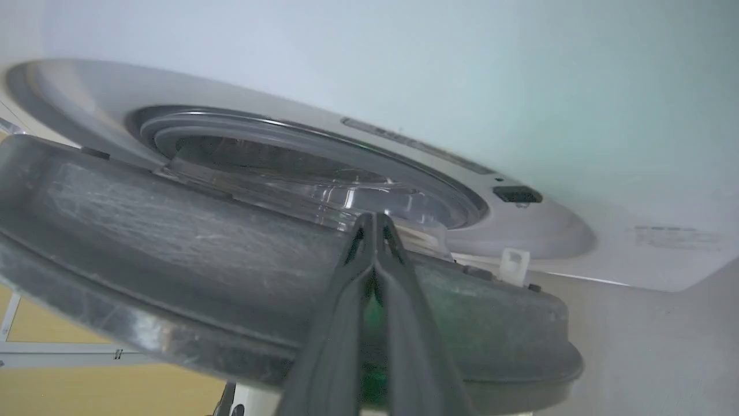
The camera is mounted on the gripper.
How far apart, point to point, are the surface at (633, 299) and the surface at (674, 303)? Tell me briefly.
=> Roughly 5.2 centimetres.
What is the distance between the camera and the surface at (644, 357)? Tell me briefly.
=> Roughly 42.4 centimetres.
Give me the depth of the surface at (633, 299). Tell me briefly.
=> Roughly 45.3 centimetres from the viewpoint.
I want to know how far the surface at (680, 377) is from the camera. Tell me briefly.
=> Looks like 39.0 centimetres.
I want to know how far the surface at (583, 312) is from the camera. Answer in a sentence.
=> It's 49.5 centimetres away.
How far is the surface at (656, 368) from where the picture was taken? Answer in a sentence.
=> That's 41.1 centimetres.
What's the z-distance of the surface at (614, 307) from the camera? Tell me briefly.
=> Roughly 46.9 centimetres from the viewpoint.
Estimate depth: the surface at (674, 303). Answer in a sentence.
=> The camera is 41.8 centimetres from the surface at (674, 303).
